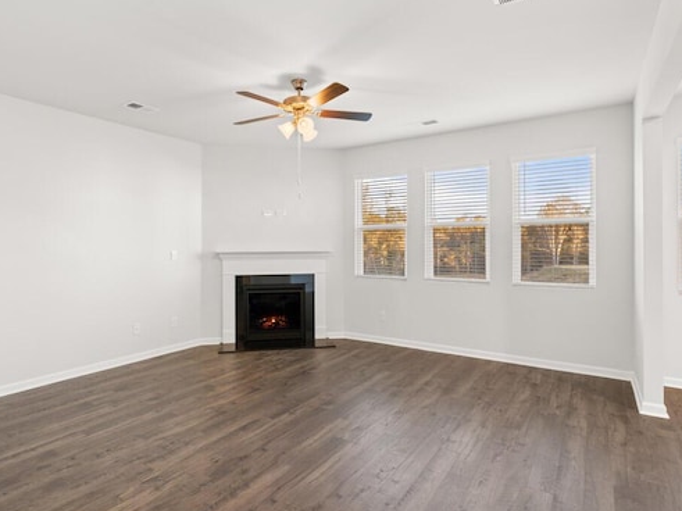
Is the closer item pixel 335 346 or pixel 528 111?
pixel 528 111

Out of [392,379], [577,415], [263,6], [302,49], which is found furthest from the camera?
[392,379]

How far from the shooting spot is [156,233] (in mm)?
5242

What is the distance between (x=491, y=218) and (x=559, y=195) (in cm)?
74

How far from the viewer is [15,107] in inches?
151

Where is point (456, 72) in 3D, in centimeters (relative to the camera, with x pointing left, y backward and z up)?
(-91, -347, 145)

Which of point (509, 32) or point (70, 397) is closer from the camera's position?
point (509, 32)

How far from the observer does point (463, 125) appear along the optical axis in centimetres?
509

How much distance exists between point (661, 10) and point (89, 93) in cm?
424

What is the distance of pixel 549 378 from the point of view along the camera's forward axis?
14.8 feet

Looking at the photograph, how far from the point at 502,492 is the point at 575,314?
110 inches

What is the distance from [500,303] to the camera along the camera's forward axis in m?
5.13

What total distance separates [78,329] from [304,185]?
332cm

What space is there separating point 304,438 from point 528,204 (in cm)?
354

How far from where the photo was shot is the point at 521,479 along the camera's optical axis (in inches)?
103

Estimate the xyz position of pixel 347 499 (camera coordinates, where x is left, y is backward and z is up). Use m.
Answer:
(-0.03, -2.36, -1.30)

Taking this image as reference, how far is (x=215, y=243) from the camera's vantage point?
5878mm

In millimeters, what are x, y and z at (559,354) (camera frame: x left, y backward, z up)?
(-2308, -4800, -1053)

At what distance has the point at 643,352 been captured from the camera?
362 cm

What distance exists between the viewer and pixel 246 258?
5.81 m

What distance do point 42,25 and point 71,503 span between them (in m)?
2.77

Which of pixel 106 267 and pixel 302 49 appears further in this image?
pixel 106 267

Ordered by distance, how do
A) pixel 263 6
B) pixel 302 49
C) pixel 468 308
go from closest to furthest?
1. pixel 263 6
2. pixel 302 49
3. pixel 468 308
